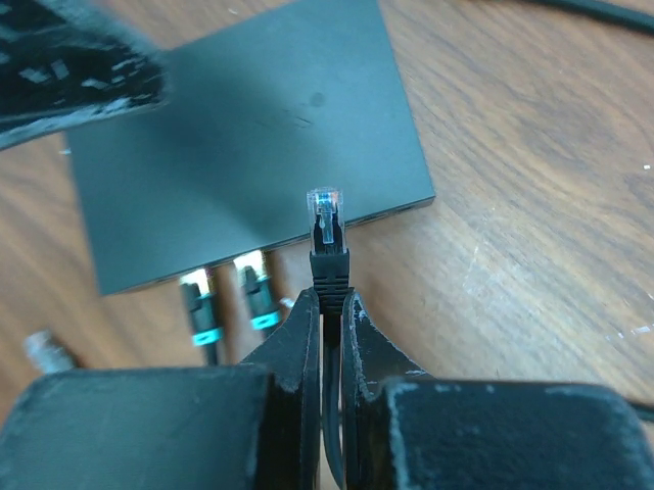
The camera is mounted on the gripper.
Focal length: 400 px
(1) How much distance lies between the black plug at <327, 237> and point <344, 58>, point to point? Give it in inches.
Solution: 3.4 inches
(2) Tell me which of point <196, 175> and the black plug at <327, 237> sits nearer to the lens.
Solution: the black plug at <327, 237>
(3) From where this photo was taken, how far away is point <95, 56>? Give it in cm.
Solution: 7.9 centimeters
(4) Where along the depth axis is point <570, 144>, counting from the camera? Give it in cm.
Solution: 17.4 centimeters
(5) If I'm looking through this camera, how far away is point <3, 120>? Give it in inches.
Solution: 3.0 inches
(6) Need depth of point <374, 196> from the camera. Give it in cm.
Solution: 16.4 centimeters
